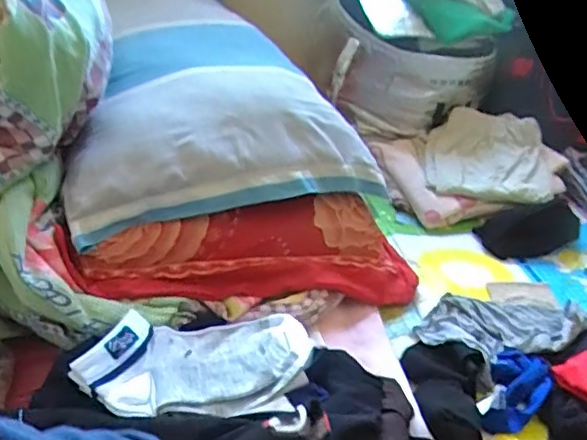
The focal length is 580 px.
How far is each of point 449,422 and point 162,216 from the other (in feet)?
1.18

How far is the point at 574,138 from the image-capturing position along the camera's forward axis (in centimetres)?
109.6

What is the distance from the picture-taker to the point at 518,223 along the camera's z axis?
2.889 feet

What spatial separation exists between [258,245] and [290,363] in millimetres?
203

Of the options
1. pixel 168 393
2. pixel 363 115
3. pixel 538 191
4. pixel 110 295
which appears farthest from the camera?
pixel 363 115

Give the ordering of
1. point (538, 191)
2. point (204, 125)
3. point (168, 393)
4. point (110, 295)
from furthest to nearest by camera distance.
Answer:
point (538, 191), point (204, 125), point (110, 295), point (168, 393)

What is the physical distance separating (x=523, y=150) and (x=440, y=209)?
0.625 ft

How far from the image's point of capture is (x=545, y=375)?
24.99 inches

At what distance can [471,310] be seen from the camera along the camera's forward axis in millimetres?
738

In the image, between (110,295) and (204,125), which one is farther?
(204,125)

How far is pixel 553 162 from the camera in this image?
968 millimetres

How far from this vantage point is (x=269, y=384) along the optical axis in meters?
0.50

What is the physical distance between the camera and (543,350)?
0.67 meters

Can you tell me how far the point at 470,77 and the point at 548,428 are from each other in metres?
0.61

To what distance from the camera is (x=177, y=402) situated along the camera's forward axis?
18.87 inches

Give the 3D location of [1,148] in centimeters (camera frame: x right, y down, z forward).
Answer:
(-28.4, -7.0, 56.9)

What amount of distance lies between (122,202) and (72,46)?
0.537ft

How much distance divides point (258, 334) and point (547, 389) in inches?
12.66

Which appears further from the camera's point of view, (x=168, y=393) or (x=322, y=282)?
(x=322, y=282)

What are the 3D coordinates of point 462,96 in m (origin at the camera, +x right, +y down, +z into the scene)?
(0.296, -0.217, 1.024)

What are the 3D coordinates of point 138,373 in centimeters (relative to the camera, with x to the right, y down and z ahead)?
(-13.3, 13.2, 50.3)

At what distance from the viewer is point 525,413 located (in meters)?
0.62

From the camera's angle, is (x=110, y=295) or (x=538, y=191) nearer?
(x=110, y=295)
